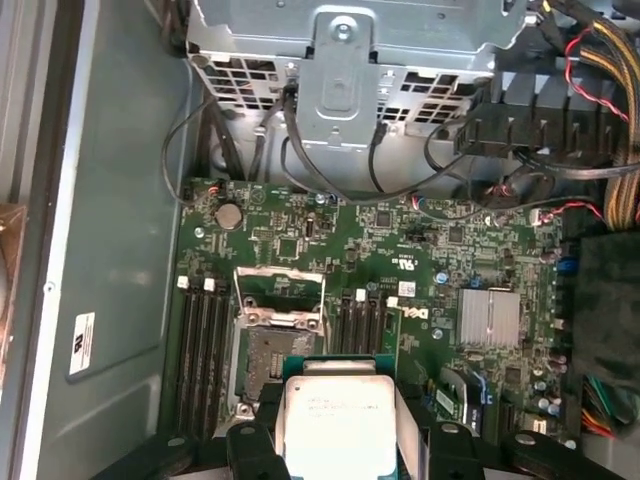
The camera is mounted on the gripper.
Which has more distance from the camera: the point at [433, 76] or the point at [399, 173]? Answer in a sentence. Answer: The point at [399, 173], it's more distant.
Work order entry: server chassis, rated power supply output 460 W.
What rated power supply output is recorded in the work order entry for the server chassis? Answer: The recorded power supply output is 460 W.
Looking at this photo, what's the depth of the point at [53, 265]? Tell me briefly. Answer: About 6.6 in.
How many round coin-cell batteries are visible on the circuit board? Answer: One battery
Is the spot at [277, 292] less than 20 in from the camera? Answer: yep
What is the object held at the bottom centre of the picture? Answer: A computer processor
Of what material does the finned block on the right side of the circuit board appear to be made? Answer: Metal
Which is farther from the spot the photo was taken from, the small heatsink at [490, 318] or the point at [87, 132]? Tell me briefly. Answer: the small heatsink at [490, 318]
